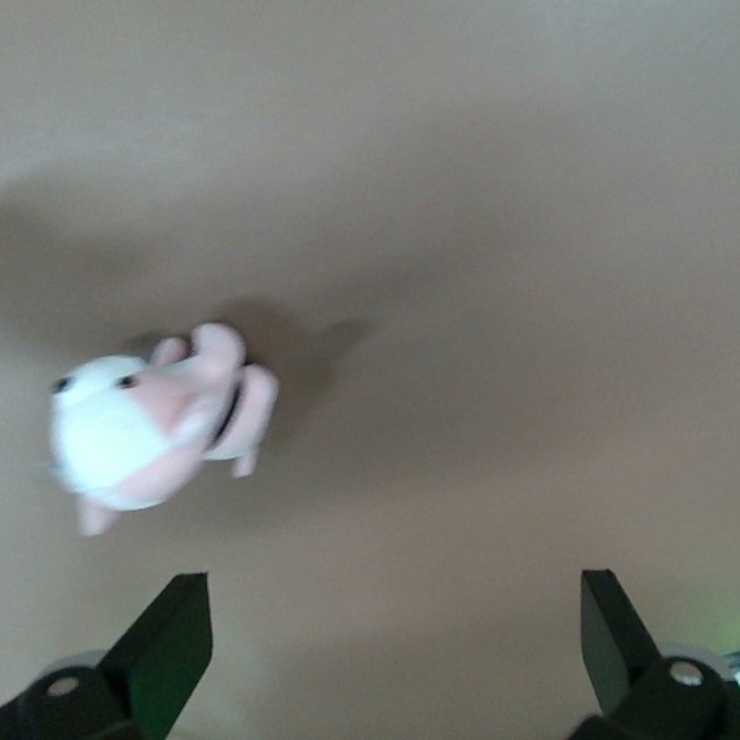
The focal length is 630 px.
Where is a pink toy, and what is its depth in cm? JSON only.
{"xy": [137, 422], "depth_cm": 43.9}
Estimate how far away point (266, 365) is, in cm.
57.5
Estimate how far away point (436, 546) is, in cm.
64.4
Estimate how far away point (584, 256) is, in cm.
48.8
